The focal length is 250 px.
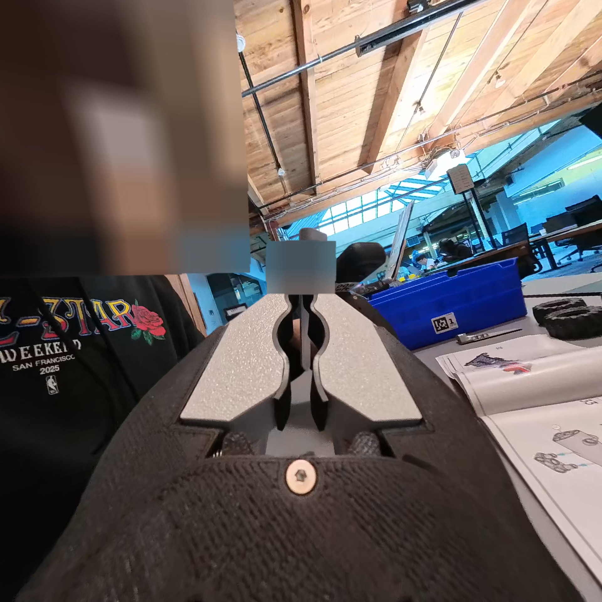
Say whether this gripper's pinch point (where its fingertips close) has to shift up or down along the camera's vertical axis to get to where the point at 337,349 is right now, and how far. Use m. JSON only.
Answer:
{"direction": "down", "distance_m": 0.031}

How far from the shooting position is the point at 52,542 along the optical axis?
16.5 cm

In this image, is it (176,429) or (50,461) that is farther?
(50,461)

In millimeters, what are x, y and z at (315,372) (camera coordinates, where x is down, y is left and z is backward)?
(22, -4, -76)

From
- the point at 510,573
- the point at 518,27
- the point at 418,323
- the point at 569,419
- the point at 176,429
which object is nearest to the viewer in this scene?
the point at 510,573

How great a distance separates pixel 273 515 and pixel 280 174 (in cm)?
483.7

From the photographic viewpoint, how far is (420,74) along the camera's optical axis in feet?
11.435

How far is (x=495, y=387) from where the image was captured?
8.53 inches

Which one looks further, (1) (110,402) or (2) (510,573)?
(1) (110,402)

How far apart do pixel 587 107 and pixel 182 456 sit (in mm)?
8249

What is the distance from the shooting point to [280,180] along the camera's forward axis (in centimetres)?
491.2

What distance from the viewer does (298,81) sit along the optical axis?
9.888ft

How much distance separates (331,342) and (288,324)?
0.95 inches

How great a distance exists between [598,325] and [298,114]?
417.6 centimetres

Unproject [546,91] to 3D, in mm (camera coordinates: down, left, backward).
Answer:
(-3832, -4474, -4611)

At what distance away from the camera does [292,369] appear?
0.350 m

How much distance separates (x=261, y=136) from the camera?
369.0 centimetres

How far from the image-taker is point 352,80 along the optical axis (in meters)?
3.256

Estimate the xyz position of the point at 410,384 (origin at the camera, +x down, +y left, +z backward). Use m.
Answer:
(0.024, -0.032, -0.073)

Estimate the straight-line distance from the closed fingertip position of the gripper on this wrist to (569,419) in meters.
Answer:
0.210

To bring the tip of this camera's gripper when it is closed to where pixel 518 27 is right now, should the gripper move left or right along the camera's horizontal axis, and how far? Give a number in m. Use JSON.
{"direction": "right", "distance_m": 2.822}

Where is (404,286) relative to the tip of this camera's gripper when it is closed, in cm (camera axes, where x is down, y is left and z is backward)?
(-3.9, -37.5, -76.4)

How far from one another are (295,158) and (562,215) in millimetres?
4487

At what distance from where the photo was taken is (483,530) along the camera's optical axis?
43 mm

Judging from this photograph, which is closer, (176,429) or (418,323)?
(176,429)

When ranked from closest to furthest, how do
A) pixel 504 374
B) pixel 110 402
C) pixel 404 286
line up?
1. pixel 504 374
2. pixel 110 402
3. pixel 404 286

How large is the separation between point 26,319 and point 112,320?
0.075 m
